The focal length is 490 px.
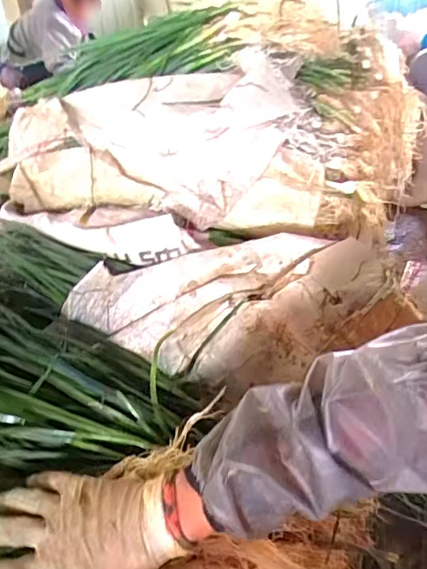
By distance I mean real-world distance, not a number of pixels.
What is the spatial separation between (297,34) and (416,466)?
0.69m

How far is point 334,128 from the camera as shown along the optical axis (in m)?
0.74

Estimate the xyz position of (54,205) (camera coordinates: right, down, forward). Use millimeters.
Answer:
(-235, -116, 718)

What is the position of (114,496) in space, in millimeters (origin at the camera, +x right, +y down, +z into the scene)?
(-83, 177, 401)

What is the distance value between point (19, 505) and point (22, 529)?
2.4 centimetres

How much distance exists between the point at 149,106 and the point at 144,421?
0.44 m

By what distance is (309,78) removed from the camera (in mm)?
788

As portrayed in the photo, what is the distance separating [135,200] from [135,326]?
20.8 cm

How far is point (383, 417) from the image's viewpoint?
32.8 cm

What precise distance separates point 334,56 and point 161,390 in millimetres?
619

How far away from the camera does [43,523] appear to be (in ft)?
1.29

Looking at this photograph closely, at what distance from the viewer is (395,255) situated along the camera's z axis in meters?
1.51

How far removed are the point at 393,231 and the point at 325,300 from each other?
120.2 cm

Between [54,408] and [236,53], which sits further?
[236,53]

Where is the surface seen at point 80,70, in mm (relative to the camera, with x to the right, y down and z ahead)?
(-251, -405, 931)

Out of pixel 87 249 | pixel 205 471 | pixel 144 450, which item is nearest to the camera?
pixel 205 471

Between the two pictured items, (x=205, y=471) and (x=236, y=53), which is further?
(x=236, y=53)

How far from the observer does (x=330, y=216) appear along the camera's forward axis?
0.69 m

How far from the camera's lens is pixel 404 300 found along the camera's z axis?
579 millimetres

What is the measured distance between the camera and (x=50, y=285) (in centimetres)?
59.0

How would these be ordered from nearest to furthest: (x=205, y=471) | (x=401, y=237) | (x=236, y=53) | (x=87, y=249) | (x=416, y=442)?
1. (x=416, y=442)
2. (x=205, y=471)
3. (x=87, y=249)
4. (x=236, y=53)
5. (x=401, y=237)

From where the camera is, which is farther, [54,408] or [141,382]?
[141,382]

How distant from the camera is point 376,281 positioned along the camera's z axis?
586 millimetres
